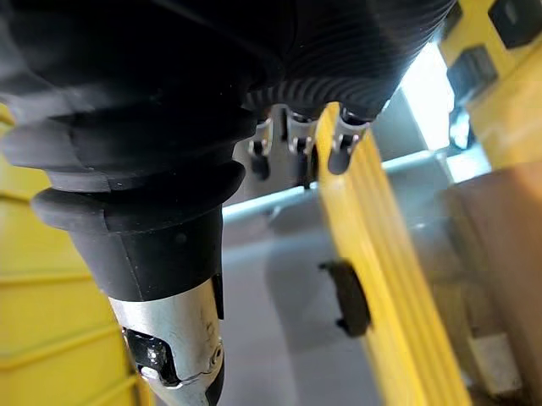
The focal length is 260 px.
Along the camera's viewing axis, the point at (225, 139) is 6.1 cm out.
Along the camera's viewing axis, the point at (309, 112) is 13.6 cm out.
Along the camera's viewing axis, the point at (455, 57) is 60.3 cm out.
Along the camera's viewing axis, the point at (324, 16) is 6.1 cm out.
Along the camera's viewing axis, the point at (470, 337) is 43.0 cm out.
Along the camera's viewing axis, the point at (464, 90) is 61.8 cm out.
